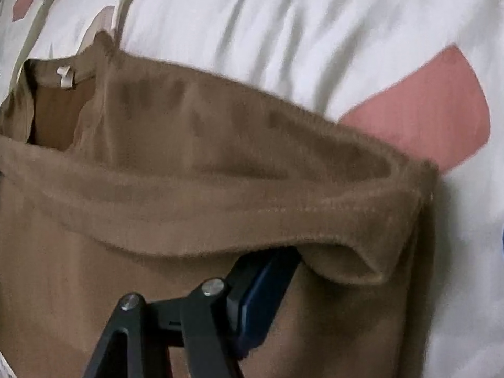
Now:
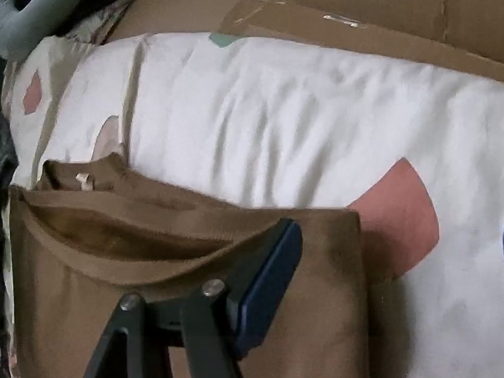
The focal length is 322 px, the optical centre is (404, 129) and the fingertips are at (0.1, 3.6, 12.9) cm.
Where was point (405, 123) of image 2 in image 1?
[456, 12]
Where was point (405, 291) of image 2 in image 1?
[450, 192]
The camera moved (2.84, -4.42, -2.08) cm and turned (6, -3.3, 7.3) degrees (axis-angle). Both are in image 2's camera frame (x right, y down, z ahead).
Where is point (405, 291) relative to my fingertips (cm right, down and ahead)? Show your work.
Match in image 1: (450, 192)
Lens distortion: significant, but it mostly cancels in the depth
Without the rotation = (450, 192) rotated by (-6, 3.3, -7.3) degrees = (481, 221)
Parallax in x = 481 - 405 = 76 px
Pixels from centre = 481 - 404 = 77 px
Depth = (focal length × move right - pixels from centre × move ahead) / parallax = (322 × 2.84 - 77 × (-2.08)) / 76 = (914.48 - (-160.16)) / 76 = 1074.64 / 76 = 14.1 cm
Right of the camera ≈ 0.0 cm
Down from the camera ≈ 7.8 cm
Offset = (right, down, depth) - fingertips = (0.0, 7.8, 14.1) - (0.1, 3.6, 12.9) = (-0.1, 4.2, 1.2) cm
Between the fingers? no
